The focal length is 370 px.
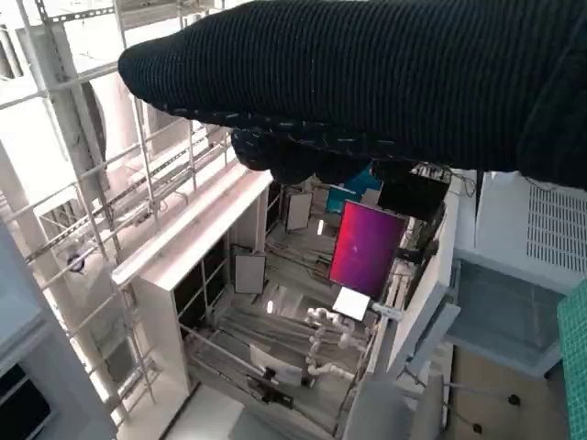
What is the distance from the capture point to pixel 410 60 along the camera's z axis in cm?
6.1

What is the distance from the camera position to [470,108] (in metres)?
0.060

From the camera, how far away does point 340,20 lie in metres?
0.065

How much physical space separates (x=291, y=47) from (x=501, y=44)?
0.034 meters

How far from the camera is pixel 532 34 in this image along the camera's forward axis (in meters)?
0.054

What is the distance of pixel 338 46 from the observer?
2.53 inches

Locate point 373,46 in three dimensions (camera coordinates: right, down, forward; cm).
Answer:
(1.4, -2.9, 6.2)

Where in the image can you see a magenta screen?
(367, 247)

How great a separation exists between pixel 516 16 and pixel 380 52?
2.0 cm

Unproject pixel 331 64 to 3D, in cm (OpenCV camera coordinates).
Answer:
(0.7, -2.7, 6.5)

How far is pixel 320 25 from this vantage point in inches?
2.57

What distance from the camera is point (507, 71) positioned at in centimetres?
5.6

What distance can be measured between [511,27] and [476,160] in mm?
21

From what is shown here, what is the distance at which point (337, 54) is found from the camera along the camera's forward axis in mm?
64
